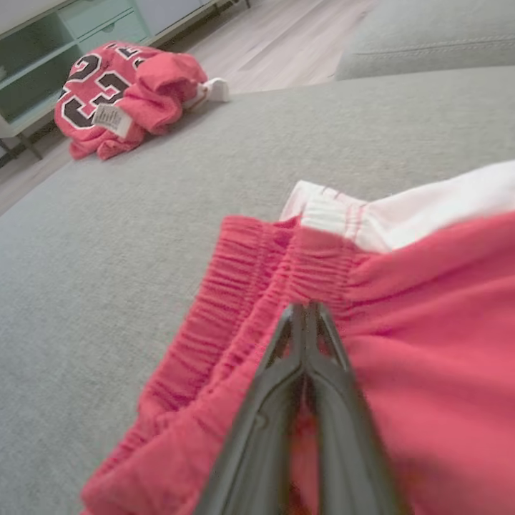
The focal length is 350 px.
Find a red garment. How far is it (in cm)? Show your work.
Pixel: (108, 72)
Edges: (58, 125), (195, 60)
Size in pixels = √((195 − 58)² + (125 − 60)²) = 152 px
Actual size ≈ 16.4 cm
Distance from the camera = focal length × actual size ÷ size in pixels = 350 × 16.4 ÷ 152 = 37.8 cm
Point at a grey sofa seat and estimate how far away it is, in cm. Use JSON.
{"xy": [423, 34], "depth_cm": 40.1}
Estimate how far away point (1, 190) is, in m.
1.605
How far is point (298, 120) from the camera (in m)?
0.261
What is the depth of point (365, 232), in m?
0.116
